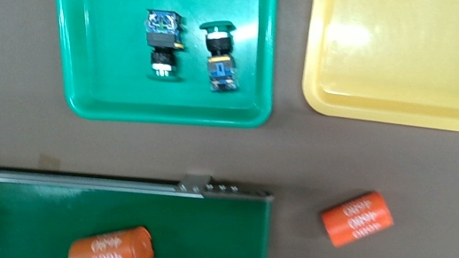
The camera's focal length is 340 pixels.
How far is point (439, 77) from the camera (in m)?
0.418
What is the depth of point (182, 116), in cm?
42.3
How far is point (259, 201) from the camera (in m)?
0.399
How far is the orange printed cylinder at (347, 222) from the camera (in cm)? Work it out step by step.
Actual size ~ 8.4 cm
Edges: (326, 232), (387, 206)
Size in pixels = sqrt((387 - 326)**2 + (232 - 206)**2) = 66 px
Depth = focal length * actual size / size in pixels = 340 * 8.4 / 66 = 43.3 cm
